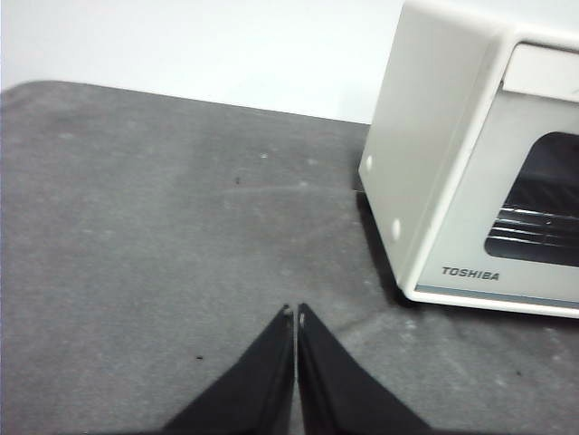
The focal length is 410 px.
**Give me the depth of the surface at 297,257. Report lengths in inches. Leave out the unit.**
13.8

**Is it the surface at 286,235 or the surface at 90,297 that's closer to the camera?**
surface at 90,297

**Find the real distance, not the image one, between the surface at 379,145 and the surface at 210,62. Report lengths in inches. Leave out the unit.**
14.7

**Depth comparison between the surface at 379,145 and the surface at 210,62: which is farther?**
surface at 210,62

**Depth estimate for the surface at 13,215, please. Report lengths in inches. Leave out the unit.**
13.4

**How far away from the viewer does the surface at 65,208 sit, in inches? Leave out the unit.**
14.1

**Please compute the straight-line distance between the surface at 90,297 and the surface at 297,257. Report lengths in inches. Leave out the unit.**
6.3

